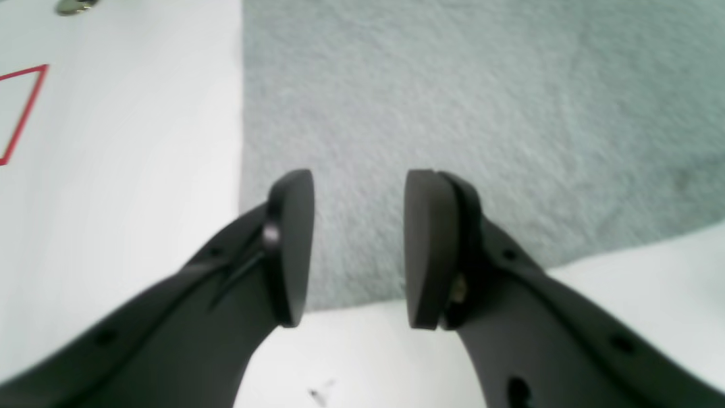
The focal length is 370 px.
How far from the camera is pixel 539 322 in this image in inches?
2.68

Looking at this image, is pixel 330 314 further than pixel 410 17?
No

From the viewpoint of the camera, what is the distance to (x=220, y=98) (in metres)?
0.394

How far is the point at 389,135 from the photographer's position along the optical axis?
33.3 centimetres

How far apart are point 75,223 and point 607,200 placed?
442 millimetres

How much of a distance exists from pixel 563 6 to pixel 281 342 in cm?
43.8

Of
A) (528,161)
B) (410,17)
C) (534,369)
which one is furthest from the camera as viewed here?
(410,17)

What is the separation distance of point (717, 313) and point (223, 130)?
410 millimetres

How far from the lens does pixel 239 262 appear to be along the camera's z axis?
0.277 ft

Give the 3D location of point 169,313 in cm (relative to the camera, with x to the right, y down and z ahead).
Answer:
(-3.4, 2.0, 6.4)

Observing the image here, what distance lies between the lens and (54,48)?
0.507 meters

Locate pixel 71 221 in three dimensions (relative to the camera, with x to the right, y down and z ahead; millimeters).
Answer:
(-261, 16, 329)

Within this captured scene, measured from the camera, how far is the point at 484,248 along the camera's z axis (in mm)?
87

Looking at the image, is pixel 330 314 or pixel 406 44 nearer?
pixel 330 314

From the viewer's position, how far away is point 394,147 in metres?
0.325

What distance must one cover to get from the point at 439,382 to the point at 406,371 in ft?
0.070

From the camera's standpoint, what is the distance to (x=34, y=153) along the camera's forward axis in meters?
0.389

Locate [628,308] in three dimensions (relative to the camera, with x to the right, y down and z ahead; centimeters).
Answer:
(16.8, 6.6, 22.6)

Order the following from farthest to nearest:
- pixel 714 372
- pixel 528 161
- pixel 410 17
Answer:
1. pixel 410 17
2. pixel 528 161
3. pixel 714 372

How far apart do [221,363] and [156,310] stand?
0.021m

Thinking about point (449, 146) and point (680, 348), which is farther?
point (449, 146)

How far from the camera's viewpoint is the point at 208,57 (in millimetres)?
442

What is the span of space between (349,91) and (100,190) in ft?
0.835
